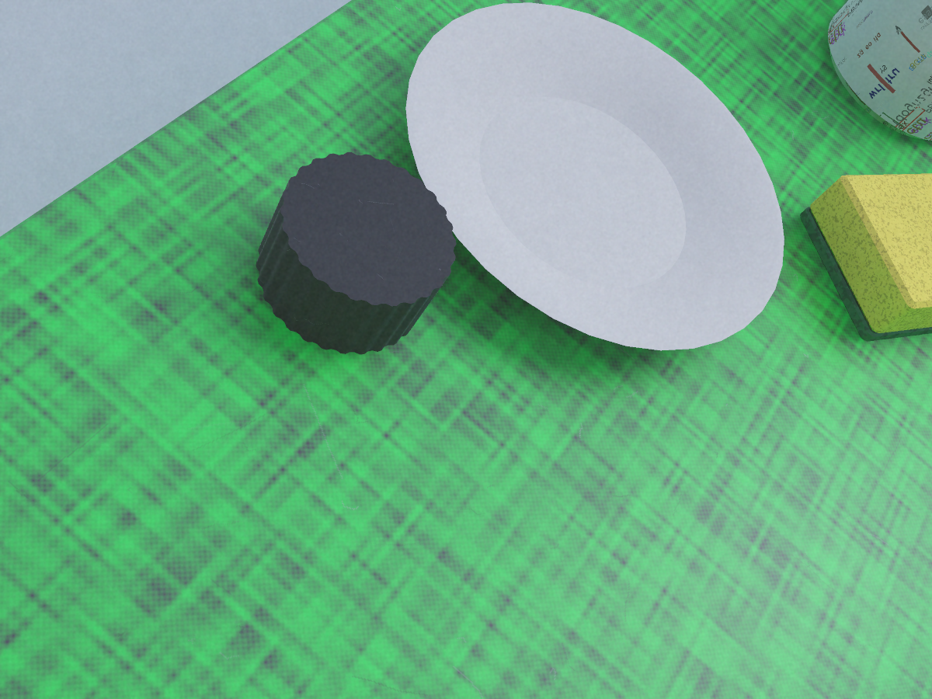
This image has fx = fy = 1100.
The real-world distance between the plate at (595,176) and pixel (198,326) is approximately 17.8 cm.
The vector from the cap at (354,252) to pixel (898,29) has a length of 31.7 cm.
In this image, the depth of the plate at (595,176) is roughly 43.9 cm.
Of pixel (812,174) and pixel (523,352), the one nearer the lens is pixel (523,352).
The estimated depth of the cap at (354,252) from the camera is 33.8 cm.
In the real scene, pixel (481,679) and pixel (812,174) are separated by 29.8 cm, point to point.
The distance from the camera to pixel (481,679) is 32.0 cm.
